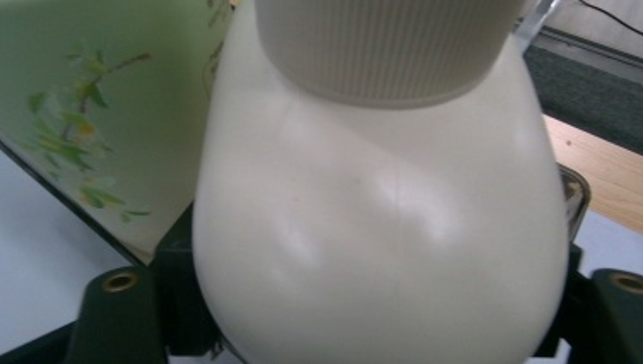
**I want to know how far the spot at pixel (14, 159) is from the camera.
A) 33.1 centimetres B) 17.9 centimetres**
B

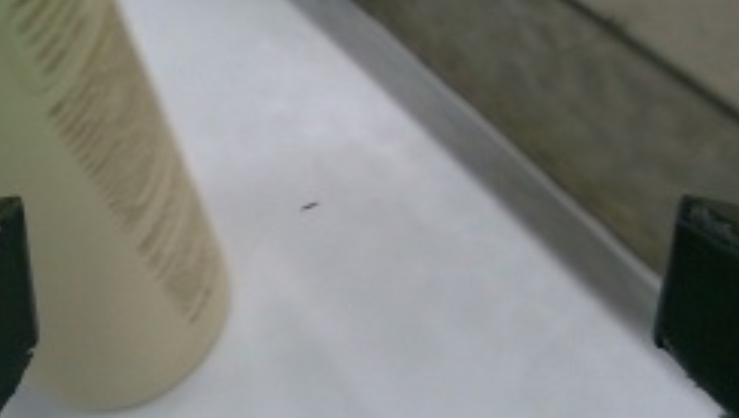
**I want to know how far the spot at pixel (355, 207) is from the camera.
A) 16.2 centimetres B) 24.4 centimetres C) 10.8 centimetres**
B

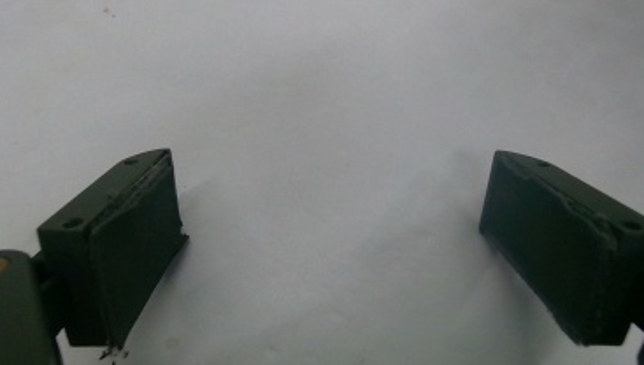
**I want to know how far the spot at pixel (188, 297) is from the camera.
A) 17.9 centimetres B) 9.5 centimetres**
B

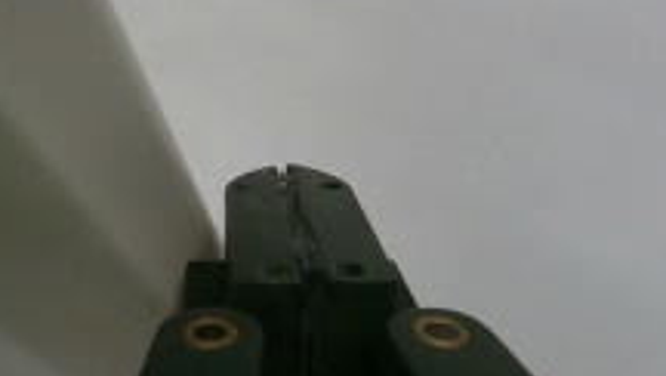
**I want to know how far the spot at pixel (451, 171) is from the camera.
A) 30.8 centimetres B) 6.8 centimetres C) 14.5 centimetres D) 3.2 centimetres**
C

